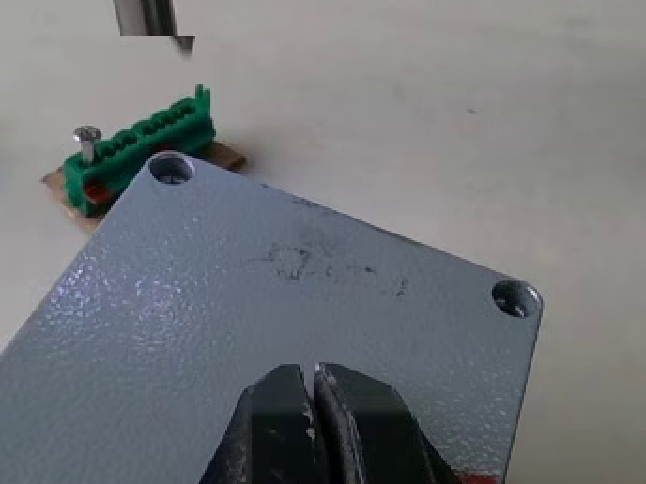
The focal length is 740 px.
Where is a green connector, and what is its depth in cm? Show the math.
Location: (184, 126)
Edge pixels: (65, 195), (208, 116)
Span in pixels = √((208 − 65)² + (195 − 116)²) = 163 px
Physical span ≈ 4.5 cm
Depth = focal length × physical span ÷ span in pixels = 740 × 4.5 ÷ 163 = 20.4 cm
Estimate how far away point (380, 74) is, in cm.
24.9
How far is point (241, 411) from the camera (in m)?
0.09
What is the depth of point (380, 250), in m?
0.13
